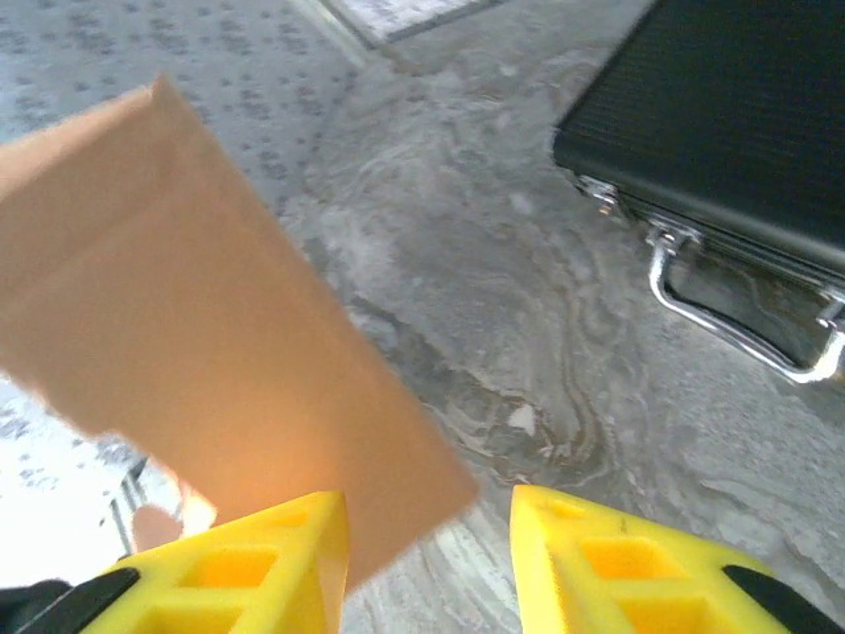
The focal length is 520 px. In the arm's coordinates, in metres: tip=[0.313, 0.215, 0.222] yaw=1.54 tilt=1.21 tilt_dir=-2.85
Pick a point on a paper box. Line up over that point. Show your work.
Paper box: at (165, 317)
Spot straight below the gripper: (737, 617)
Offset right in the image ≈ -0.012 m
Offset up in the image ≈ 0.022 m
Image right, in the arm's axes = (cos(yaw), sin(yaw)) = (cos(1.54), sin(1.54)) = (0.031, 1.000)
Image up, in the arm's axes = (-sin(yaw), cos(yaw)) = (-1.000, 0.031)
Move = offset right × image right + offset up × image up = -0.012 × (0.031, 1.000) + 0.022 × (-1.000, 0.031) = (-0.022, -0.011) m
New position = tip + move = (0.313, 0.215) + (-0.022, -0.011) = (0.291, 0.204) m
Length of the move = √((-0.022)² + (-0.011)²) = 0.025 m
Lined up before the move (within 0.02 m)? 0.025 ≥ 0.02, so no
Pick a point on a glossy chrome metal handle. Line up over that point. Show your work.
Glossy chrome metal handle: at (667, 241)
Spot straight below the gripper: (737, 617)
Offset right in the image ≈ 0.036 m (measured parallel to the ground, though from here the point appears left of the landing spot)
Offset up in the image ≈ 0.173 m
Image right, in the arm's axes = (cos(yaw), sin(yaw)) = (cos(1.54), sin(1.54)) = (0.031, 1.000)
Image up, in the arm's axes = (-sin(yaw), cos(yaw)) = (-1.000, 0.031)
Move = offset right × image right + offset up × image up = 0.036 × (0.031, 1.000) + 0.173 × (-1.000, 0.031) = (-0.172, 0.041) m
New position = tip + move = (0.313, 0.215) + (-0.172, 0.041) = (0.141, 0.256) m
Length of the move = √((-0.172)² + 0.041²) = 0.177 m
Lined up before the move (within 0.02 m)? 0.177 ≥ 0.02, so no
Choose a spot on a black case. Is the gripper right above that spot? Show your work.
Black case: at (705, 132)
Spot straight below the gripper: (737, 617)
Offset right in the image ≈ 0.074 m (measured parallel to the ground, though from here the point appears left of the landing spot)
Offset up in the image ≈ 0.195 m
Image right, in the arm's axes = (cos(yaw), sin(yaw)) = (cos(1.54), sin(1.54)) = (0.031, 1.000)
Image up, in the arm's axes = (-sin(yaw), cos(yaw)) = (-1.000, 0.031)
Move = offset right × image right + offset up × image up = 0.074 × (0.031, 1.000) + 0.195 × (-1.000, 0.031) = (-0.193, 0.080) m
New position = tip + move = (0.313, 0.215) + (-0.193, 0.080) = (0.120, 0.295) m
Length of the move = √((-0.193)² + 0.080²) = 0.209 m
Lined up (within 0.02 m)? 0.209 ≥ 0.02, so no
